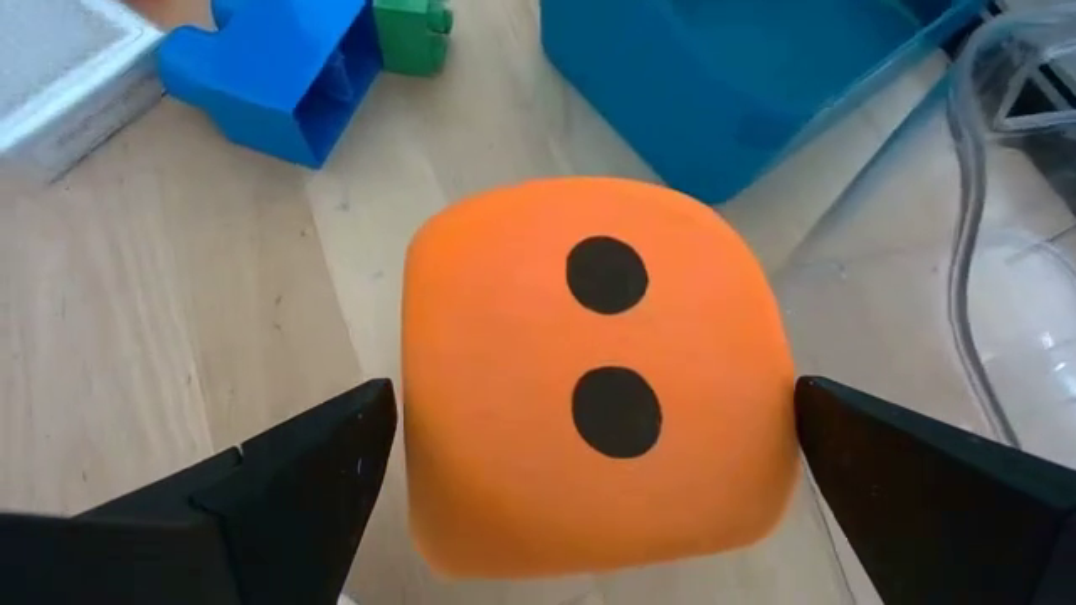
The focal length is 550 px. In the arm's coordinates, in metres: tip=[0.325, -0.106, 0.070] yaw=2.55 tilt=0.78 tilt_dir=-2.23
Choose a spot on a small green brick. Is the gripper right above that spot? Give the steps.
Small green brick: pixel (406, 34)
Spot straight below the gripper: (594, 395)
Gap right in the image ≈ -0.059 m
Gap up in the image ≈ 0.146 m
Image right, in the arm's axes = (cos(yaw), sin(yaw)) = (cos(2.55), sin(2.55)) = (-0.830, 0.558)
Image up, in the arm's axes = (-sin(yaw), cos(yaw)) = (-0.558, -0.830)
Move = gap right · image right + gap up · image up = -0.059 · (-0.830, 0.558) + 0.146 · (-0.558, -0.830) = (-0.032, -0.154) m
New position = tip + move = (0.325, -0.106) + (-0.032, -0.154) = (0.293, -0.260) m
Distance to move = √((-0.032)² + (-0.154)²) = 0.157 m
Lined up (within 0.02 m)? 0.157 ≥ 0.02, so no
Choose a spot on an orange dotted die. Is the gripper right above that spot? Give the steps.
Orange dotted die: pixel (599, 431)
Spot straight below the gripper: (594, 395)
Gap right in the image ≈ -0.001 m
Gap up in the image ≈ -0.009 m
Image right, in the arm's axes = (cos(yaw), sin(yaw)) = (cos(2.55), sin(2.55)) = (-0.830, 0.558)
Image up, in the arm's axes = (-sin(yaw), cos(yaw)) = (-0.558, -0.830)
Move = gap right · image right + gap up · image up = -0.001 · (-0.830, 0.558) + (-0.009) · (-0.558, -0.830) = (0.006, 0.007) m
New position = tip + move = (0.325, -0.106) + (0.006, 0.007) = (0.331, -0.099) m
Distance to move = √(0.006² + 0.007²) = 0.009 m
Lined up (within 0.02 m)? 0.009 < 0.02, so yes
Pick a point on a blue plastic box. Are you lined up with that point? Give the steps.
Blue plastic box: pixel (718, 78)
Spot straight below the gripper: (594, 395)
Gap right in the image ≈ 0.040 m
Gap up in the image ≈ 0.094 m
Image right, in the arm's axes = (cos(yaw), sin(yaw)) = (cos(2.55), sin(2.55)) = (-0.830, 0.558)
Image up, in the arm's axes = (-sin(yaw), cos(yaw)) = (-0.558, -0.830)
Move = gap right · image right + gap up · image up = 0.040 · (-0.830, 0.558) + 0.094 · (-0.558, -0.830) = (-0.086, -0.056) m
New position = tip + move = (0.325, -0.106) + (-0.086, -0.056) = (0.239, -0.162) m
Distance to move = √((-0.086)² + (-0.056)²) = 0.103 m
Lined up (within 0.02 m)? 0.103 ≥ 0.02, so no
